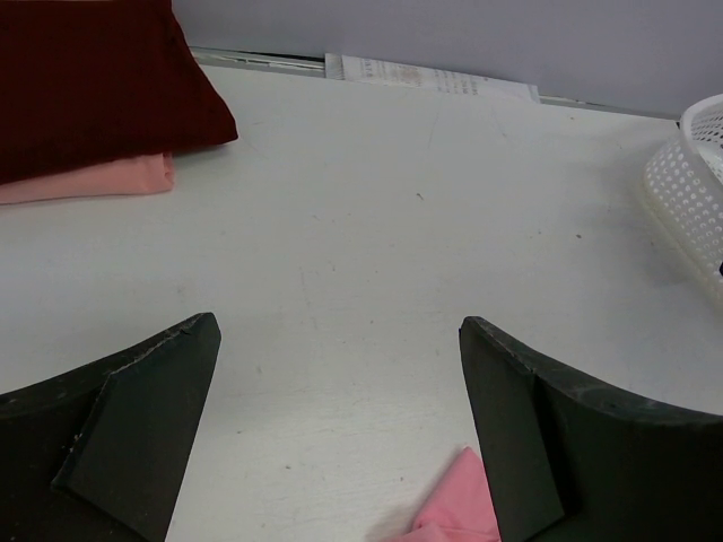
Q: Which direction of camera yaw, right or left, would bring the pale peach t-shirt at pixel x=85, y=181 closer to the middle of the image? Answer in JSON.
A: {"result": "left"}
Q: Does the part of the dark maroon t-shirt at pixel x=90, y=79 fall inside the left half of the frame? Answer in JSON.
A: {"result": "yes"}
